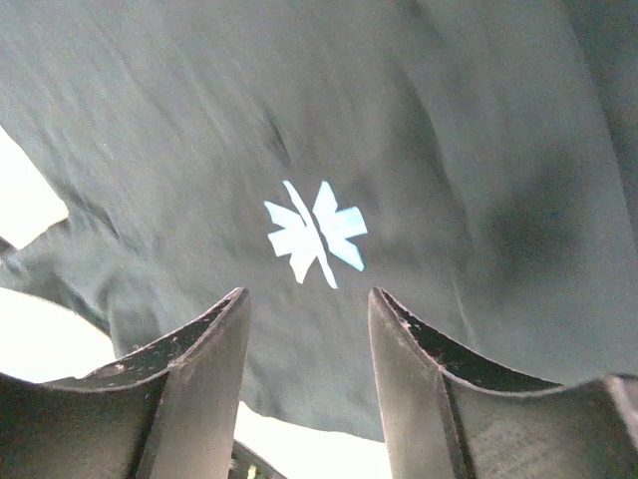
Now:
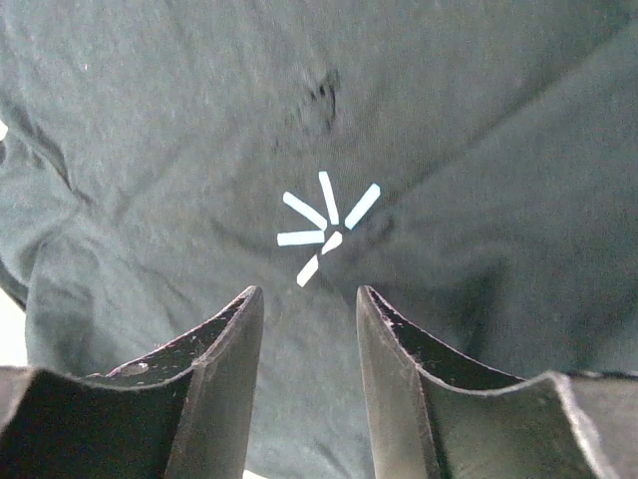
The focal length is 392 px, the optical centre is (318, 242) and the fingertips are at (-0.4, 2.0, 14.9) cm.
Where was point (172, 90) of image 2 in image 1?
[171, 154]
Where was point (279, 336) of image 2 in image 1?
[299, 324]
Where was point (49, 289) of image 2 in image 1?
[124, 319]
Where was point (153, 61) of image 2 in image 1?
[152, 138]
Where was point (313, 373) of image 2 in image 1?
[333, 347]
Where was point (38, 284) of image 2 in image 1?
[115, 318]
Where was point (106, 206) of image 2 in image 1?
[148, 247]
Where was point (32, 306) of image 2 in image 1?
[115, 334]
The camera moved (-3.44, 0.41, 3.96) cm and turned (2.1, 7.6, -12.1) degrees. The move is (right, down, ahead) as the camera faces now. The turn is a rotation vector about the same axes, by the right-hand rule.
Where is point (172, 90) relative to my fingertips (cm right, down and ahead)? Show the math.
In image 1: (171, 154)
Lens distortion: small
Without the rotation = (171, 154) rotated by (-2.1, -7.6, 12.1) degrees = (132, 128)
Disparity in x = 132 − 172 = -40 px
Pixels from centre = 132 − 318 = -186 px
Depth = (focal length × move right − pixels from centre × move ahead) / disparity = (392 × (-3.44) − (-186) × 3.96) / (-40) = (-1348.48 − (-736.56)) / (-40) = -611.92 / (-40) = 15.3 cm
Right of the camera = (x − centre x) × depth / focal length = (172 − 318) × 15.3 / 392 = -5.7 cm
Down from the camera = (y − centre y) × depth / focal length = (90 − 242) × 15.3 / 392 = -5.9 cm
From the fingertips = (right, down, depth) − fingertips = (-5.7, -5.9, 15.3) − (-0.4, 2.0, 14.9) = (-5.3, -7.9, 0.4) cm
Between the fingers? no
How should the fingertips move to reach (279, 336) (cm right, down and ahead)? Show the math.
In image 1: (299, 324)
Lens distortion: small
Without the rotation = (299, 324) rotated by (-2.1, -7.6, 12.1) degrees = (227, 329)
Disparity in x = 227 − 279 = -52 px
Pixels from centre = 227 − 318 = -91 px
Depth = (focal length × move right − pixels from centre × move ahead) / disparity = (392 × (-3.44) − (-91) × 3.96) / (-52) = (-1348.48 − (-360.36)) / (-52) = -988.12 / (-52) = 19.0 cm
Right of the camera = (x − centre x) × depth / focal length = (279 − 318) × 19.0 / 392 = -1.9 cm
Down from the camera = (y − centre y) × depth / focal length = (336 − 242) × 19.0 / 392 = 4.6 cm
From the fingertips = (right, down, depth) − fingertips = (-1.9, 4.6, 19.0) − (-0.4, 2.0, 14.9) = (-1.5, 2.6, 4.1) cm
Between the fingers? no
